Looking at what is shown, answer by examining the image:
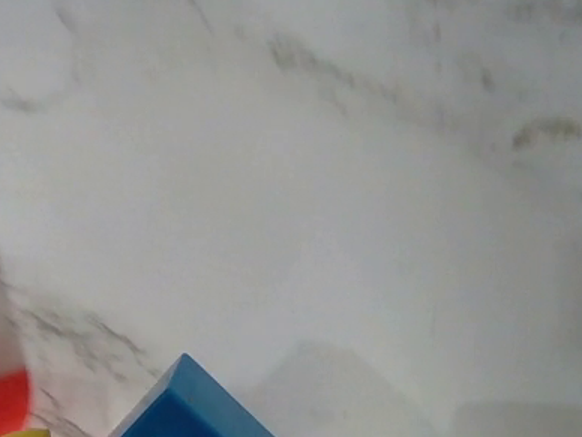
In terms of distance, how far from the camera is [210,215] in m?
0.132

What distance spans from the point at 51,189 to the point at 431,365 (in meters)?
0.094

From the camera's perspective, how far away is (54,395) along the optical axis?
12.9cm

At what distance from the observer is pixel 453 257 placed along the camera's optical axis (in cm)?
13.4

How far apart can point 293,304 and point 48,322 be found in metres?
0.056

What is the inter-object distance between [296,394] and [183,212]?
0.048 metres

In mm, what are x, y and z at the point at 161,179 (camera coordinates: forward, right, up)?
(132, -29, 9)

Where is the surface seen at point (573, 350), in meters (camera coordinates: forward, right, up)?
(0.135, 0.061, -0.029)

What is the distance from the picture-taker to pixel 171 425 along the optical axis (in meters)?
0.077

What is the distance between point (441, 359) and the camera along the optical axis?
13.3 centimetres

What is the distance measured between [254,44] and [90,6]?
0.039 metres

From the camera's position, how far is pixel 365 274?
0.133 meters

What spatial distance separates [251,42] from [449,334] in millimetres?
78

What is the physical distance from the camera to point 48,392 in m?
0.129

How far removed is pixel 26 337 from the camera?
12.9 centimetres

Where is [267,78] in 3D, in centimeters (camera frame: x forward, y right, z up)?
(13.4, -0.5, 3.1)

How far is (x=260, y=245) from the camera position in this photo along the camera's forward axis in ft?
0.434
